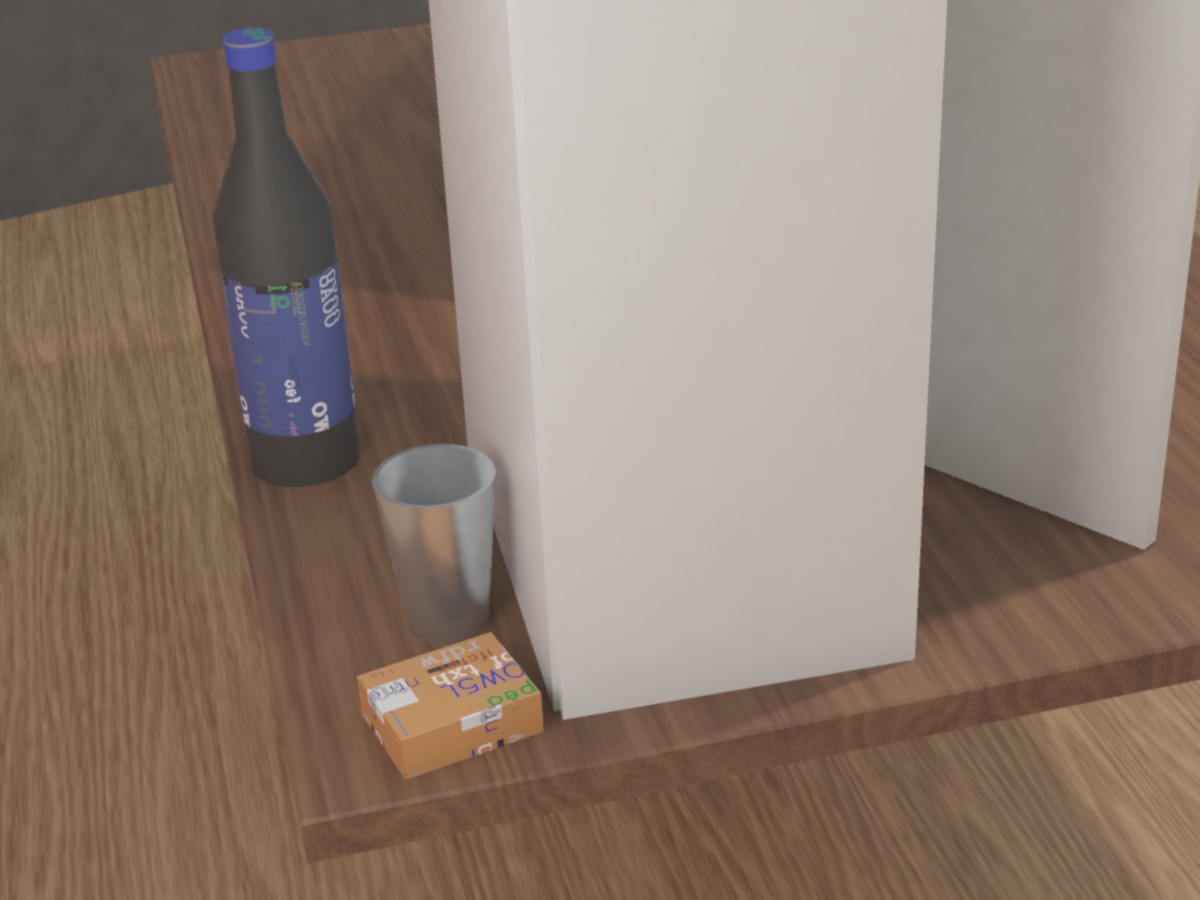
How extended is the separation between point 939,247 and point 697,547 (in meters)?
0.292

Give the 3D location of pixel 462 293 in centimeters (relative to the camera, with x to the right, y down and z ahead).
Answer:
(-8.7, -9.9, 125.8)

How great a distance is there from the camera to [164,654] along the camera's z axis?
2281 millimetres

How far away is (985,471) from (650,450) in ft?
1.109

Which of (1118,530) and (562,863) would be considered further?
(562,863)

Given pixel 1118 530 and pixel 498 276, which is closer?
pixel 498 276

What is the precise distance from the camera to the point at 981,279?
4.008 ft

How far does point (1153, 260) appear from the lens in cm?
113.1

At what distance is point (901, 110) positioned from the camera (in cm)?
96.4

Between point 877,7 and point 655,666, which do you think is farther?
point 655,666

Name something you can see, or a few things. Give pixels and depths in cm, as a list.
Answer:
- cup (439, 537): 112.2 cm

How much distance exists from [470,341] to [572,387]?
264 millimetres

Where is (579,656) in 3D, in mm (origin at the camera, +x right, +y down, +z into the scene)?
(-11, 113, 1085)

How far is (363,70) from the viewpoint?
6.682 ft

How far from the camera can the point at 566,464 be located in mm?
1022

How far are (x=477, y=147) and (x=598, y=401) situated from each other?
0.171 m

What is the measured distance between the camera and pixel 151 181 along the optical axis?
347.7 centimetres

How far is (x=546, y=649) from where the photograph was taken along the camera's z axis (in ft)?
3.623
